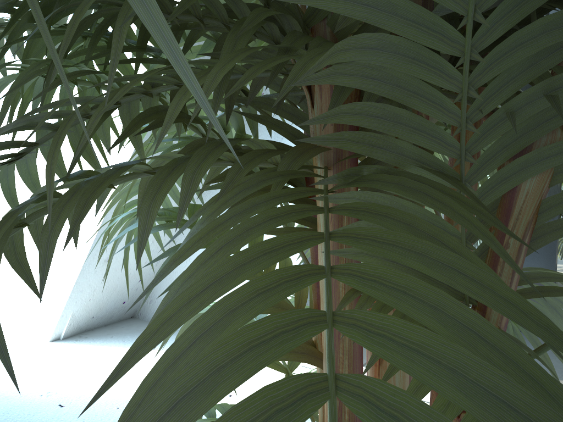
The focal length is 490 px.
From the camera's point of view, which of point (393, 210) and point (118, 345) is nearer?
point (393, 210)

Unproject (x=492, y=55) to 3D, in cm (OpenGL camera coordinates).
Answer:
(9, 7, -21)

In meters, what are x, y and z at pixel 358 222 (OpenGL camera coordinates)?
(0.04, -0.01, -0.26)

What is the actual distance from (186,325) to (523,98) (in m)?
0.52

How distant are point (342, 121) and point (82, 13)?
0.44ft

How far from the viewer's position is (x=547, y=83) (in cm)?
22

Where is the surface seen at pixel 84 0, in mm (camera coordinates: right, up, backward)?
(-99, 106, -246)

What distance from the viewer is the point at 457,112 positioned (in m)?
0.23

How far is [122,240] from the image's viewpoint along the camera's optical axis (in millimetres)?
1980

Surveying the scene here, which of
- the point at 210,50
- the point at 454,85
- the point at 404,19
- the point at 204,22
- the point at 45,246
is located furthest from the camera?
the point at 210,50

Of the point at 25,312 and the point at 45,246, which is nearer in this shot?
the point at 45,246

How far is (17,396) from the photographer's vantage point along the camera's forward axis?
5.28 feet

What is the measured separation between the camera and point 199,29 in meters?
0.35

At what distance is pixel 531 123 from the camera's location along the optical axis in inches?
9.3

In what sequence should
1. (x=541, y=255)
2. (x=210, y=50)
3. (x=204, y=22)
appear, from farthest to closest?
(x=541, y=255) > (x=210, y=50) > (x=204, y=22)

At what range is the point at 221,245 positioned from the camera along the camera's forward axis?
21cm

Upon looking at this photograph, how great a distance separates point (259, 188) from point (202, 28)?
160 mm

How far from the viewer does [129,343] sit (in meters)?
2.10

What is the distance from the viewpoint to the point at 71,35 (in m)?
0.23

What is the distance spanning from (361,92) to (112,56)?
0.50 ft

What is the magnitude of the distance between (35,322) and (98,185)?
2.20 m

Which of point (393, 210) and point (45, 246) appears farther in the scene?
point (45, 246)

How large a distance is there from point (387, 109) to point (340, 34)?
0.28ft
